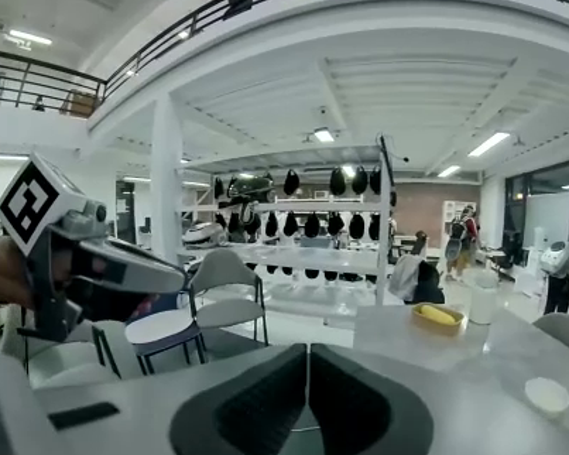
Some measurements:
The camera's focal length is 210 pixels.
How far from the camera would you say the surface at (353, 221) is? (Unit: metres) about 1.93 meters
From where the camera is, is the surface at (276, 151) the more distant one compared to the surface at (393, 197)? yes
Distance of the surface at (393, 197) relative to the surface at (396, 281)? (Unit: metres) about 0.58 meters
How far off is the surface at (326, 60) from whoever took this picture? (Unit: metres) about 1.81 meters
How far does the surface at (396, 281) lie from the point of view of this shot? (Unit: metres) about 1.29 meters
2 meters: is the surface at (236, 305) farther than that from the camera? no
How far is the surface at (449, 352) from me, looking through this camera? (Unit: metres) about 0.41 meters
